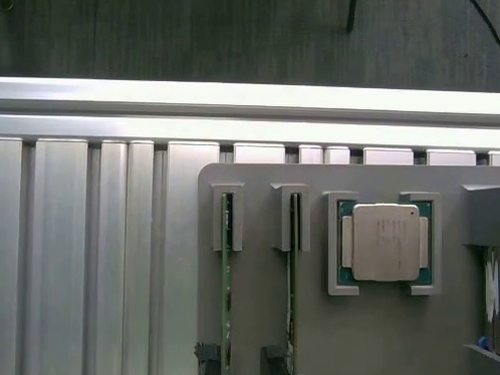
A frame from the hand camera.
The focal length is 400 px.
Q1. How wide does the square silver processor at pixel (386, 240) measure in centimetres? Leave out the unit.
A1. 3.8

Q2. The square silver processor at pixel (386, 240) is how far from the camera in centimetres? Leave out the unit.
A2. 21.9

